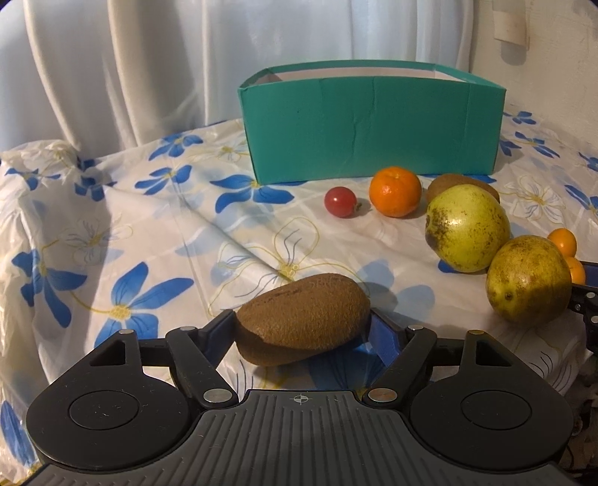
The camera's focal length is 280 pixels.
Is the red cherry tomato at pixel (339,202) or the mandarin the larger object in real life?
The mandarin

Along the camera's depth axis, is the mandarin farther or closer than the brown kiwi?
Farther

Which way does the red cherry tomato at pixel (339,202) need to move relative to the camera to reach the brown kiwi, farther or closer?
Closer

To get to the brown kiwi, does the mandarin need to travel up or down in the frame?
Down

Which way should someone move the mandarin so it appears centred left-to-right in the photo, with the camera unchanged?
Left

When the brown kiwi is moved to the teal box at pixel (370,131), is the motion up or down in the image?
Up

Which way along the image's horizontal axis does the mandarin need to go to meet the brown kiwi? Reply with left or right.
Left

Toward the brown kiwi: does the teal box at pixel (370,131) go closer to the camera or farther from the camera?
Closer

